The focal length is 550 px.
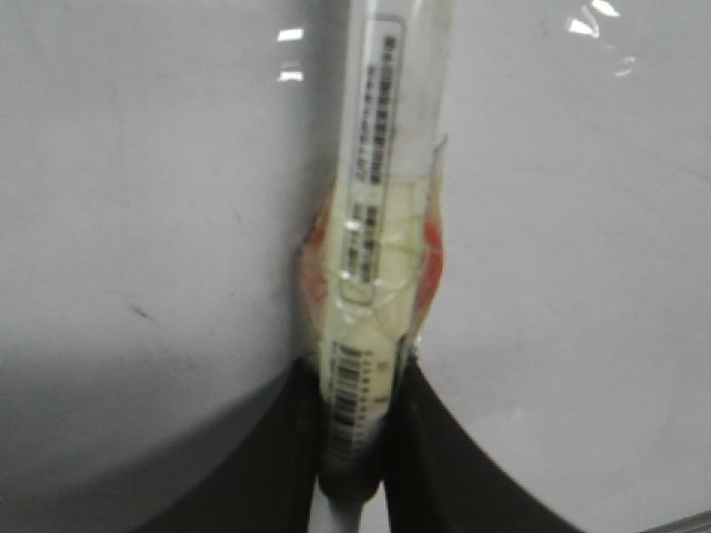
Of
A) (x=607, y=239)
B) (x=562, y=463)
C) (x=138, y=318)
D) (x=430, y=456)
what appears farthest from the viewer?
(x=562, y=463)

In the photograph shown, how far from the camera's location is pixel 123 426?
0.12 metres

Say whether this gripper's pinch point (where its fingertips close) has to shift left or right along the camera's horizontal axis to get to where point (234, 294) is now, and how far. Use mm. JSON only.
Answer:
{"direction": "left", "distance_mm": 25}

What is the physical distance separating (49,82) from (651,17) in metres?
0.12

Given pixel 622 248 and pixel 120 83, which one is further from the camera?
pixel 622 248

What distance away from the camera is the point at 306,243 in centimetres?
10.5

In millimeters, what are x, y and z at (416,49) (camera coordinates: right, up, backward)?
(8, 27, -77)

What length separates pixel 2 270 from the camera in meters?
0.10

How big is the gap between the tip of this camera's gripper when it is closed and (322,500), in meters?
0.02

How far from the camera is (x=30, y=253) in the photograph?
0.10 metres

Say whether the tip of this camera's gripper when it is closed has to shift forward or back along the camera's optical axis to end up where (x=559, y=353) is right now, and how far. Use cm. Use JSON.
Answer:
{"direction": "forward", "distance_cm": 2.3}

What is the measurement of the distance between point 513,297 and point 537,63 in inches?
2.06

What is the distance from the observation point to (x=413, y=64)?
77 mm

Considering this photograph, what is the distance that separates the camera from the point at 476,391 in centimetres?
13.7

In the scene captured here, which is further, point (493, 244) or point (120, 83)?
point (493, 244)

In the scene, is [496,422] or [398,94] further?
[496,422]

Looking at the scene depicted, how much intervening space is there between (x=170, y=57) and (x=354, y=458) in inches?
3.04

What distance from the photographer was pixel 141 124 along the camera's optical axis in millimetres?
97

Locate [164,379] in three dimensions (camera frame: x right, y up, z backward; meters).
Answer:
(-0.040, -0.028, -0.115)

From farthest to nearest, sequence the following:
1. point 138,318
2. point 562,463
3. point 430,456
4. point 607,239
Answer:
1. point 562,463
2. point 607,239
3. point 138,318
4. point 430,456

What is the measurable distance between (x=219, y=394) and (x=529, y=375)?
0.08 metres

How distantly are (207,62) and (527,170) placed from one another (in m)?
0.07

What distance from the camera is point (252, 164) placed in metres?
0.10

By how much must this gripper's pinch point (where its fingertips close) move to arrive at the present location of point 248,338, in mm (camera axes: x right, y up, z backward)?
(-23, 13, 0)

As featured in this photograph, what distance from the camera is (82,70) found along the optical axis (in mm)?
92

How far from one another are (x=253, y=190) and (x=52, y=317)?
1.77 inches

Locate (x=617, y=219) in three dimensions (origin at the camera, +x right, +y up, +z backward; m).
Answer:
(0.061, 0.006, -0.130)
